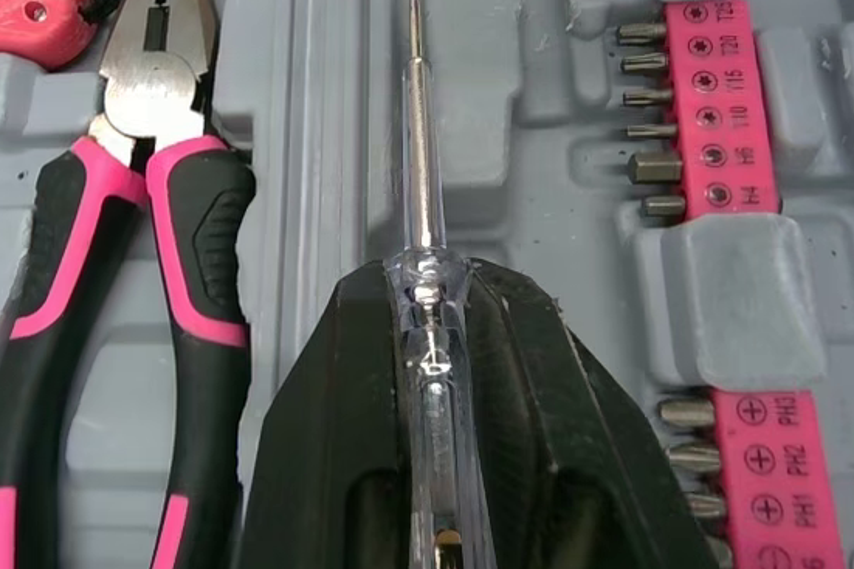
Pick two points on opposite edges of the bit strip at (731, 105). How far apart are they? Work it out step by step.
Actual size ≈ 1.7 cm
Opposite edges: (674, 111), (765, 103)
Size in pixels = sqrt((765 - 674)^2 + (111 - 103)^2) = 91 px
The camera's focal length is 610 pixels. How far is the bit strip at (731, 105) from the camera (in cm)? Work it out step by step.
Distance from the camera = focal length * actual size / size in pixels = 610 * 1.7 / 91 = 11.4 cm
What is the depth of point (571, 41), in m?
0.131
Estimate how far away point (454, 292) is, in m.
0.096
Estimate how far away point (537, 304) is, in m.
0.079
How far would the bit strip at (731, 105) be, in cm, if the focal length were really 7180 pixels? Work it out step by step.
Distance from the camera = focal length * actual size / size in pixels = 7180 * 1.7 / 91 = 134.1 cm
